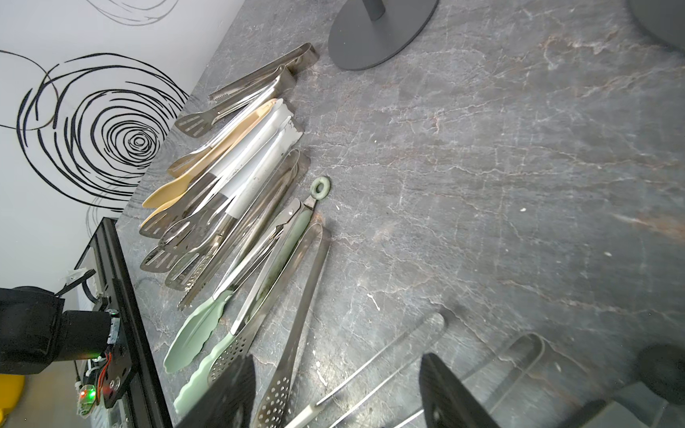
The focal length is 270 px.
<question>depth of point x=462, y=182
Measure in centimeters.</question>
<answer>20.9 centimeters</answer>
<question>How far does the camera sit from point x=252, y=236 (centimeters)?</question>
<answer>29.9 centimeters</answer>
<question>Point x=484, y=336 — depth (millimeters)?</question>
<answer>172 millimeters</answer>
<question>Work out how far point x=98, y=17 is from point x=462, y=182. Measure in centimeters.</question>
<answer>68.1 centimeters</answer>
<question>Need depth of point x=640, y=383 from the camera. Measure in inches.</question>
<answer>5.3 inches</answer>
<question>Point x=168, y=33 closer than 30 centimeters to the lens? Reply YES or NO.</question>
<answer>NO</answer>
